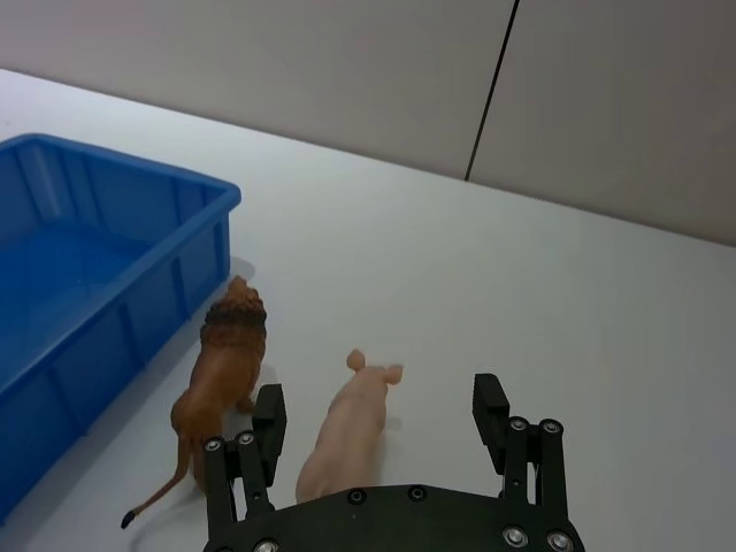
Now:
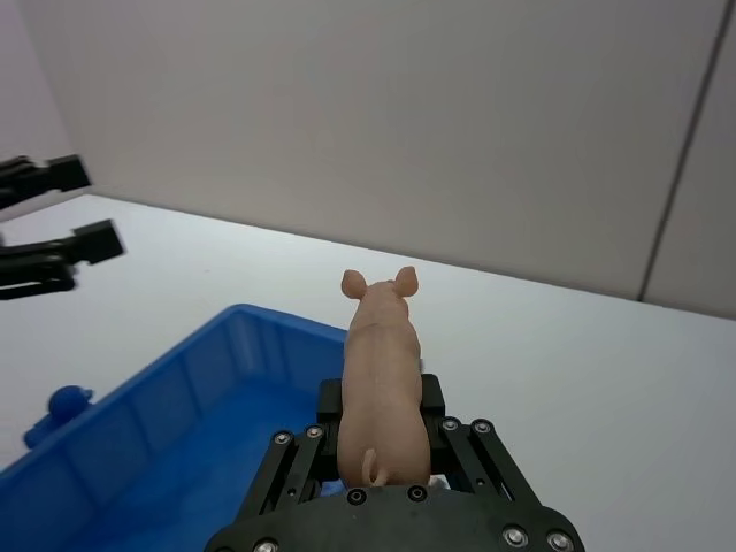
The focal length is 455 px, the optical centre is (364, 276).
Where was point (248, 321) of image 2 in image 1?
[49, 156]
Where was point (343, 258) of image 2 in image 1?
[182, 126]
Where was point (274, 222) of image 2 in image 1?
[103, 85]
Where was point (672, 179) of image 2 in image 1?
[496, 62]
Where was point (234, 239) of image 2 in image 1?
[49, 98]
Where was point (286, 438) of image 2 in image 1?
on the gripper
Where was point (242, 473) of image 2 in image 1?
[38, 307]
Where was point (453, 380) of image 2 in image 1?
[284, 234]
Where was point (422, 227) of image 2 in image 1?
[269, 99]
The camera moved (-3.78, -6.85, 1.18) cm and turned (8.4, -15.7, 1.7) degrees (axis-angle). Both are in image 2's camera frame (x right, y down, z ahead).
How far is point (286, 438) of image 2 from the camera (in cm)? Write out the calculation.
Match in image 1: it moves with the camera, so can't triangulate
Estimated depth ~ 13.6 cm
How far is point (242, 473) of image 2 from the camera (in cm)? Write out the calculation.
Match in image 1: (38, 307)
Lens distortion: small
Without the rotation = (38, 307) rotated by (-8.4, 15.7, -1.7) degrees = (197, 373)
Parallax in y = 373 - 473 = -100 px
Pixels from centre = 373 - 276 = 97 px
Depth = (focal length * move down - pixels from centre * move ahead) / parallax = (455 * (-6.85) - 97 * 1.18) / (-100) = (-3116.75 - 114.46) / (-100) = -3231.21 / (-100) = 32.3 cm
